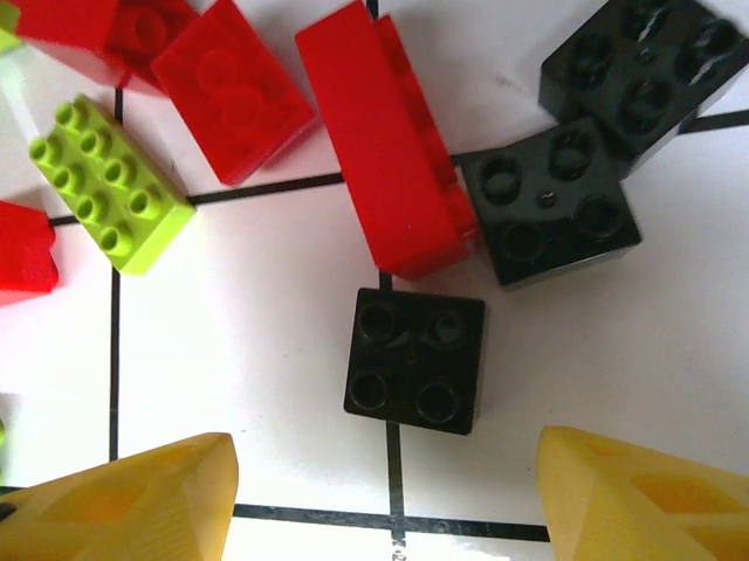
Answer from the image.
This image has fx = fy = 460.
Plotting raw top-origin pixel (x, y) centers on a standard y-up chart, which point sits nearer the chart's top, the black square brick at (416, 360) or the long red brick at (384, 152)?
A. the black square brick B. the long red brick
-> A.
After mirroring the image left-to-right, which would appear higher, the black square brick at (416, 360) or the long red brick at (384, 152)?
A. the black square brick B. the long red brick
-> B.
